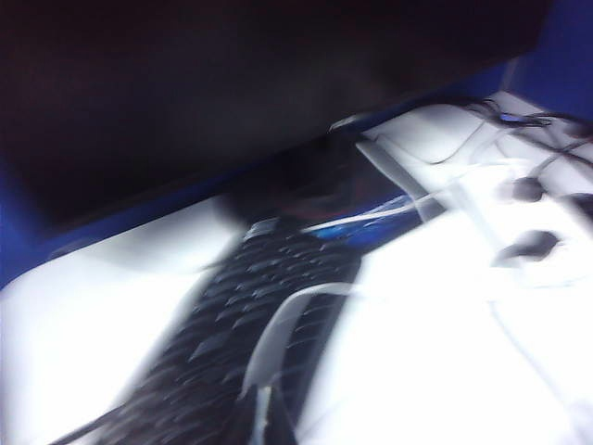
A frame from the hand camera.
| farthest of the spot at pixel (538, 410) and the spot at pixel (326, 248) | spot at pixel (326, 248) |
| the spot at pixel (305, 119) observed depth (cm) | 39.4 |
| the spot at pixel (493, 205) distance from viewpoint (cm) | 53.2 |
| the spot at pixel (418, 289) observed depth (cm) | 45.4 |
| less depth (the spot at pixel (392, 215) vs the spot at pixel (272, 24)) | spot at pixel (272, 24) |
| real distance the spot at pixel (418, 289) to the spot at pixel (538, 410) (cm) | 15.0 |
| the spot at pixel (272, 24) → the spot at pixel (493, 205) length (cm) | 36.2 |
